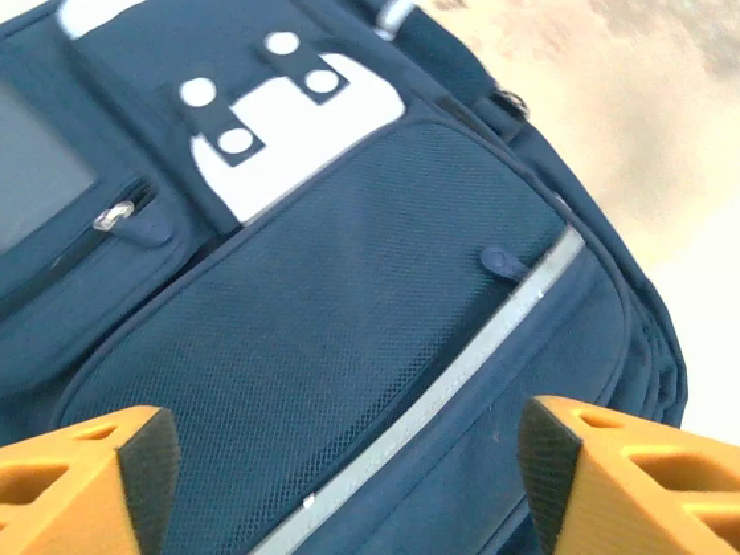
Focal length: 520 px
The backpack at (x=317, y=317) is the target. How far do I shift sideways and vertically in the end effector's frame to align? left by 0.013 m / down by 0.056 m
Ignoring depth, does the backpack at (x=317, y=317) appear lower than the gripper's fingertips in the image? no
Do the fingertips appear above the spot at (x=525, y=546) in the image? yes
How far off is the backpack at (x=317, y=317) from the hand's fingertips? 0.128 m
